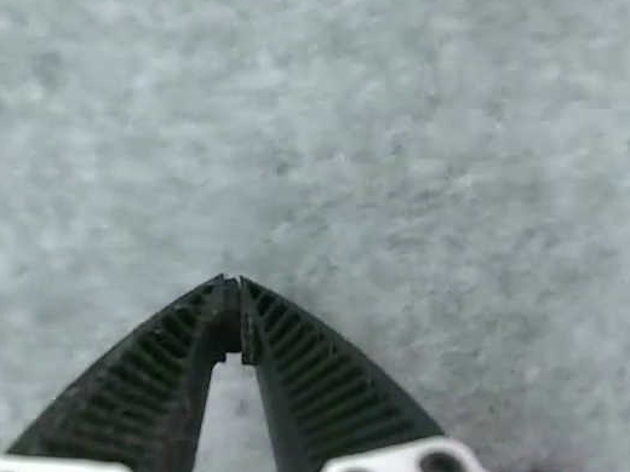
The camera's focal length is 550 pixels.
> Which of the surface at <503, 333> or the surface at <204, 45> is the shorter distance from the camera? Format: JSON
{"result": "surface at <204, 45>"}
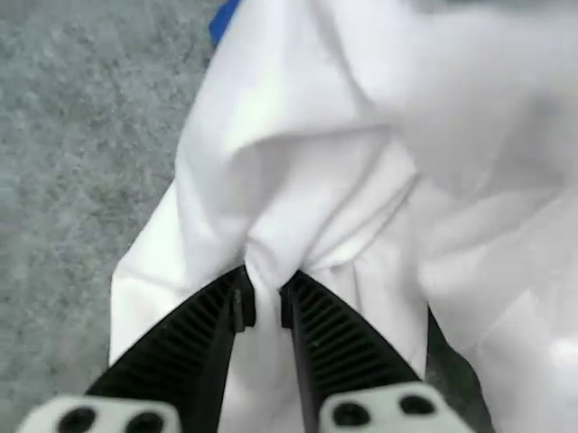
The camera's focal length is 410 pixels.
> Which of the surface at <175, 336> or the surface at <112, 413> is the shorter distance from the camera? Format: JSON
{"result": "surface at <112, 413>"}
